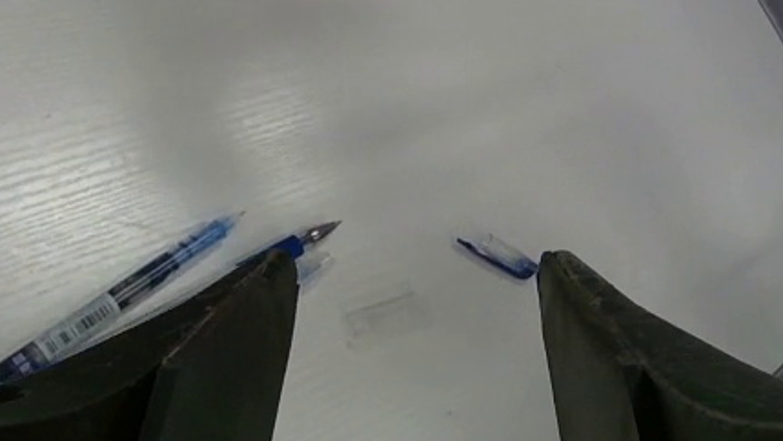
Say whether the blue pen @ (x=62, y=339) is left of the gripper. yes
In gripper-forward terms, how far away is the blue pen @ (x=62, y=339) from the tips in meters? 0.035 meters
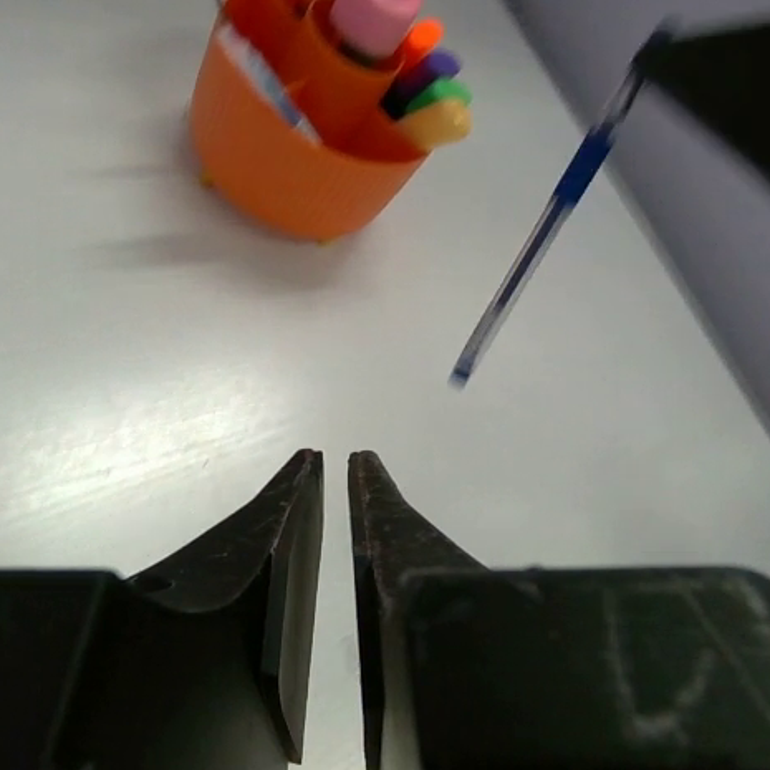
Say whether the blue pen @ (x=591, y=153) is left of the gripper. no
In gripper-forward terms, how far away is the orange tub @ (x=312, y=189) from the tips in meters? 0.251 meters
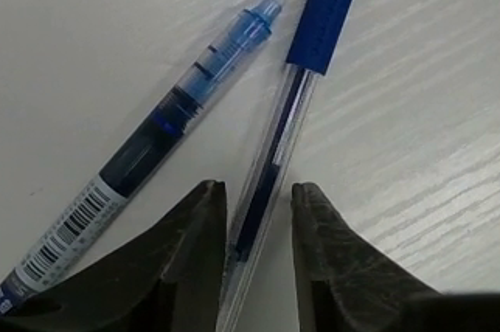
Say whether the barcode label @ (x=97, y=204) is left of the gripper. yes
